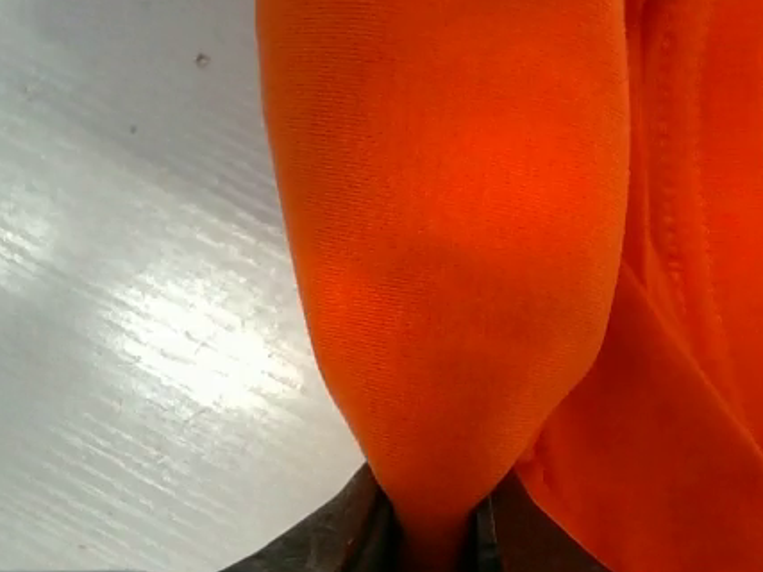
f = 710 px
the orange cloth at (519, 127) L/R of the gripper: Right.
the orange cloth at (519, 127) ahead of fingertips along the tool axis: 0.6 cm.
